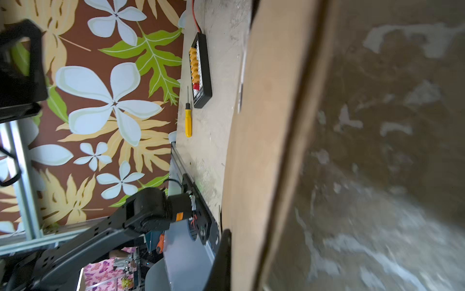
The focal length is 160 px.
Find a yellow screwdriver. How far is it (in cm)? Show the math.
Location: (188, 104)
Edge pixels: (188, 86), (188, 137)
Apparent span = 137 - 86 = 51 px
True span ≈ 14.0 cm
Depth = focal length · true span / apparent span = 160 · 14.0 / 51 = 43.9 cm
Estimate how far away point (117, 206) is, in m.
0.641
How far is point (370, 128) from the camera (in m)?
0.124
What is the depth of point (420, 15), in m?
0.101
